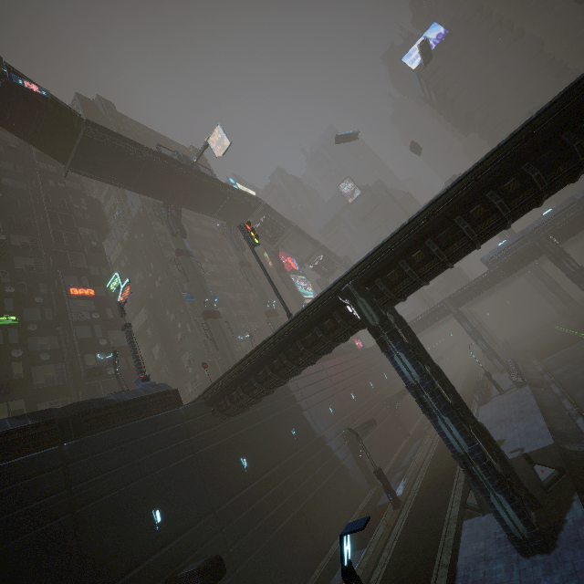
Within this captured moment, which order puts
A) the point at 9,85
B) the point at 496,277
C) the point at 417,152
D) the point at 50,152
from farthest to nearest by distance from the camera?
the point at 417,152 → the point at 496,277 → the point at 50,152 → the point at 9,85

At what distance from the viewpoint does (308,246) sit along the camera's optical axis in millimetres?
54469

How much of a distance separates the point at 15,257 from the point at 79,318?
9.25m

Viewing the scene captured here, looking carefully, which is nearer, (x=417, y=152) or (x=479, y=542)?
(x=479, y=542)

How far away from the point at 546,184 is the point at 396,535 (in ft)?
61.7

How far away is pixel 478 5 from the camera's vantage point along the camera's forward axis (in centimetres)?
6456

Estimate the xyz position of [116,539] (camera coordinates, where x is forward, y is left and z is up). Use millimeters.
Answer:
(12664, 7618, -10745)

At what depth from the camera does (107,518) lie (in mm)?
12875

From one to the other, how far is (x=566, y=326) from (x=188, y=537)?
6091cm

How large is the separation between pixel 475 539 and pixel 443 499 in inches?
195

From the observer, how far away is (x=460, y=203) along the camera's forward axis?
37.7 feet

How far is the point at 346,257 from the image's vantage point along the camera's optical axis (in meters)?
58.2

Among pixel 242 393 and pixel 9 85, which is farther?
pixel 9 85

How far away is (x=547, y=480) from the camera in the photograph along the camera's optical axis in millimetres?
13219

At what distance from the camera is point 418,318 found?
45750 mm

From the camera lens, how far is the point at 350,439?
26.9 m

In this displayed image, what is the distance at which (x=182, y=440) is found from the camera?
17203 millimetres

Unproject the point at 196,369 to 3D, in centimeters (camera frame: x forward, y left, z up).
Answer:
(3541, 1156, -935)

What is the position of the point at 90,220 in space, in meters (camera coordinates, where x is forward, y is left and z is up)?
(37.75, 26.01, 9.26)

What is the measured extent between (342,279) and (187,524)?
1461 cm

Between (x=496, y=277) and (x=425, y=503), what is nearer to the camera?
(x=425, y=503)

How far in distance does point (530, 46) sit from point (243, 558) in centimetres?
9232

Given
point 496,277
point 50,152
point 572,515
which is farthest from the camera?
point 496,277
